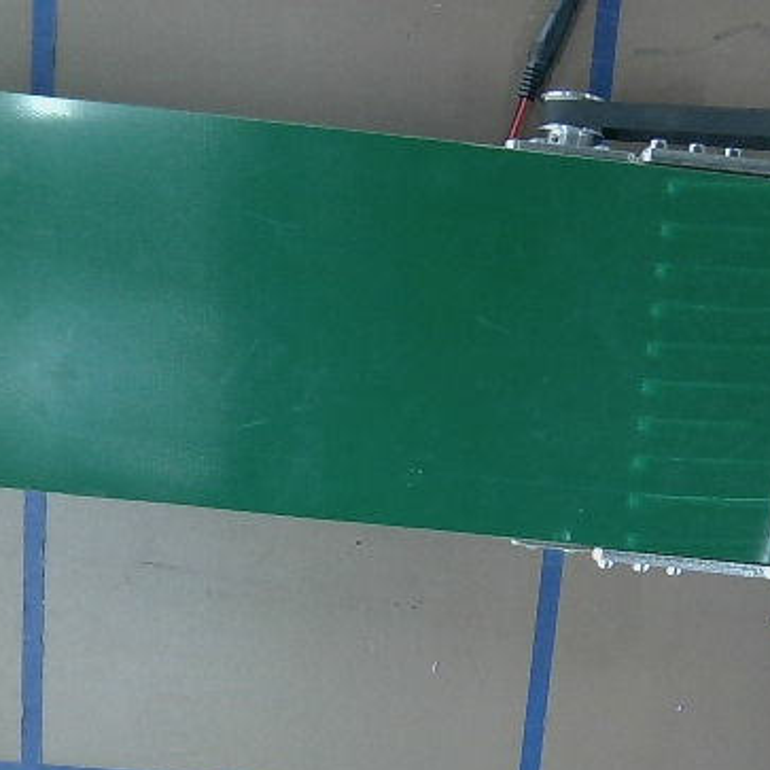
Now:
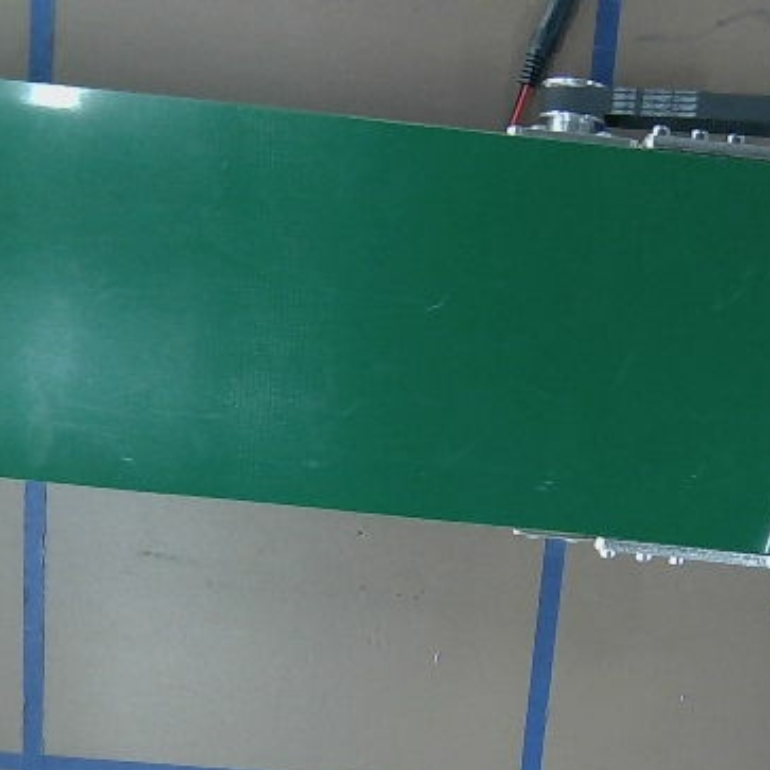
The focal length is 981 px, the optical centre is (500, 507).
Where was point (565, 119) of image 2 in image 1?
[563, 132]
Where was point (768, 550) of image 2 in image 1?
[766, 560]
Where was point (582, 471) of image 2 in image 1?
[580, 482]
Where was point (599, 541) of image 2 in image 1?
[596, 552]
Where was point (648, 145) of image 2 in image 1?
[645, 158]
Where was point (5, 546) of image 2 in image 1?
[4, 555]
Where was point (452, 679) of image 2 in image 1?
[451, 689]
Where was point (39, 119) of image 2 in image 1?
[41, 132]
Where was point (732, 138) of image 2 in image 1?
[729, 152]
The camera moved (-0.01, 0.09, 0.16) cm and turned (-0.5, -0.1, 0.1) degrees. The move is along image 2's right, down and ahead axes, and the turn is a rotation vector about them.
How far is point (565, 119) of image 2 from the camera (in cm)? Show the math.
Same point in image 1: (563, 132)
Lens distortion: small
With the camera's turn undone = (563, 132) rotated by (0.5, 0.1, -0.1) degrees = (564, 122)
Parallax in y = 122 - 119 = 3 px, too small to triangulate
Estimated depth ≈ 38.5 cm
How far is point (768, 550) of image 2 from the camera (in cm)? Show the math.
Same point in image 1: (766, 560)
Lens distortion: small
With the camera's turn undone = (766, 560) rotated by (0.5, 0.1, -0.1) degrees = (768, 551)
Parallax in y = 551 - 550 = 1 px, too small to triangulate
Estimated depth ≈ 39.5 cm
